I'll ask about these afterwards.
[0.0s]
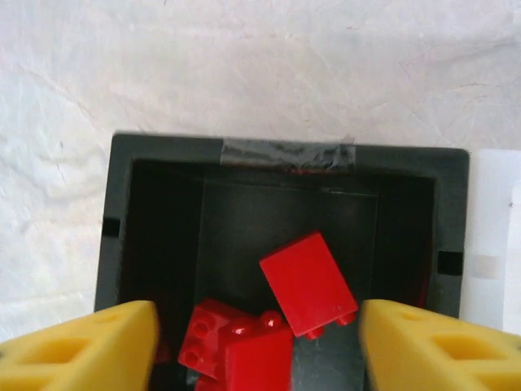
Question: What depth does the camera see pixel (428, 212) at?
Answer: ~101 mm.

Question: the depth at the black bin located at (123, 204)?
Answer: ~113 mm.

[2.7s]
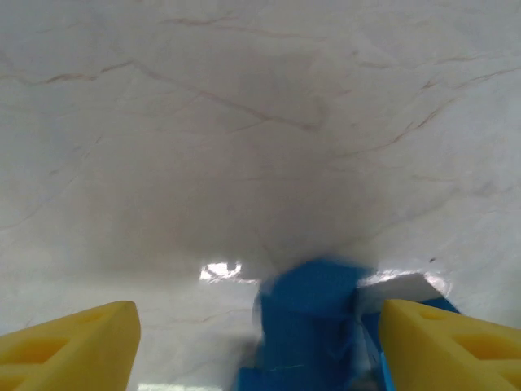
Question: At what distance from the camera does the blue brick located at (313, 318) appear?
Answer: ~118 mm.

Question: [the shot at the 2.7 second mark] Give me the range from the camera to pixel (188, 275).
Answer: ~114 mm.

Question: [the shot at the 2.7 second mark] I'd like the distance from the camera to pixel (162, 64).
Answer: ~97 mm.

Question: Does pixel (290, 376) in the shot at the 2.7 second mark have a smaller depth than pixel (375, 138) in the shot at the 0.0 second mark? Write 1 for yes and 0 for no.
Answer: 1

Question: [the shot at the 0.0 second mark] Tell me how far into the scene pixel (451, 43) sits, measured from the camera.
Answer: ~170 mm.

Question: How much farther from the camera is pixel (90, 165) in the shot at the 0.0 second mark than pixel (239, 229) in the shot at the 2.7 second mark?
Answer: 93 mm.

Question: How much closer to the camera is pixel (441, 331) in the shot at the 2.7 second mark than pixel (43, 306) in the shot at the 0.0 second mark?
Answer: 136 mm.

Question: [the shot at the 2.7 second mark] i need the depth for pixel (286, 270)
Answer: ~114 mm.

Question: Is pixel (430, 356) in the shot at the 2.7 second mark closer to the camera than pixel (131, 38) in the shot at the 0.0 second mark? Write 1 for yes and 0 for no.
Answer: 1

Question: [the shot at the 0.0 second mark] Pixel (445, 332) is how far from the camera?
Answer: ~70 mm.

